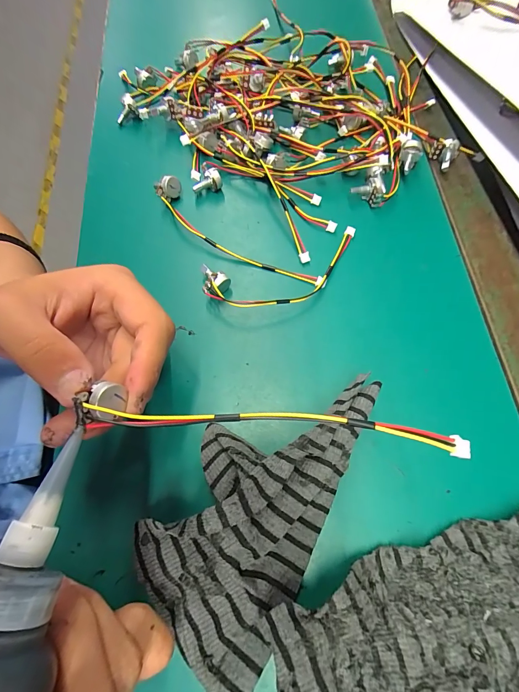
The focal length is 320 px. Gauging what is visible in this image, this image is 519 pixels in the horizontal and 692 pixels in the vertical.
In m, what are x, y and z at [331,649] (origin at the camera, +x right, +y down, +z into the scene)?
(0.033, 0.139, 0.148)

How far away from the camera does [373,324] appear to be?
0.24 meters

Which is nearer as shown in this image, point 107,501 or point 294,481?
point 294,481

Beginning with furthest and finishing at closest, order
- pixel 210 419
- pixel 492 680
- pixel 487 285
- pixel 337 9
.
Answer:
pixel 337 9 → pixel 487 285 → pixel 492 680 → pixel 210 419

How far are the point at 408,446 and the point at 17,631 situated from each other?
195 mm

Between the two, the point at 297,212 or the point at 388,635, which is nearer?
the point at 388,635

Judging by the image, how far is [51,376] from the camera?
13.4 centimetres

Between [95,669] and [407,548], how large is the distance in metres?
0.15

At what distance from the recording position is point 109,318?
0.17 m

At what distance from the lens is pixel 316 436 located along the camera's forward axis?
0.18 meters

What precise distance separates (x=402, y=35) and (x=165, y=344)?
0.43m

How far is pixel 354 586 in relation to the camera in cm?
16.3

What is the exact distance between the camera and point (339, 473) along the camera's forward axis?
7.37 inches

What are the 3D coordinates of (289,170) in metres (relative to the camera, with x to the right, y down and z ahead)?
(0.024, -0.144, 0.264)

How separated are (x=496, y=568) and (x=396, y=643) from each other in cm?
6.6

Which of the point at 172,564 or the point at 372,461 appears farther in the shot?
the point at 372,461

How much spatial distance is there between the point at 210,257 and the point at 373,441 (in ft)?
0.60

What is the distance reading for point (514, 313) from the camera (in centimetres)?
22.8

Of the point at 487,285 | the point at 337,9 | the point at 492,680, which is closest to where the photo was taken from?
the point at 492,680

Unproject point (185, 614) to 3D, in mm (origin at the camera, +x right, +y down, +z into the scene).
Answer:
(-37, 133, 159)

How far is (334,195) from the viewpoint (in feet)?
0.91

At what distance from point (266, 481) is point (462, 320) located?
18.1 cm

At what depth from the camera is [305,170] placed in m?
0.26
